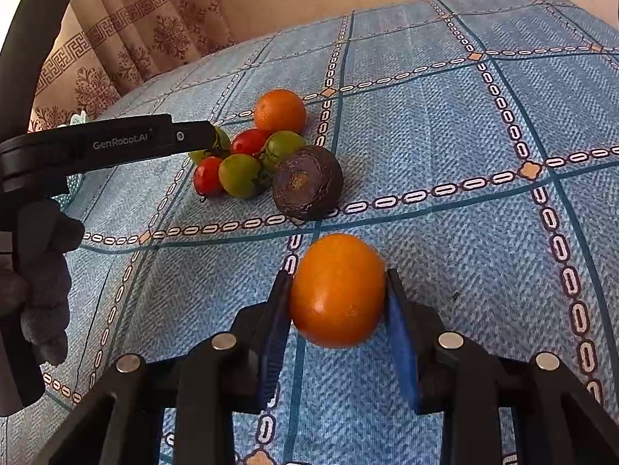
Towing the dark wrinkled fruit at (x=309, y=177) and the small orange at (x=338, y=280) away from the lens together, is the dark wrinkled fruit at (x=309, y=177) the trailing one? No
With y measured upward from the image's bottom edge, is the y of the small orange at (x=338, y=280) less than the y of the dark wrinkled fruit at (x=309, y=177)? Yes
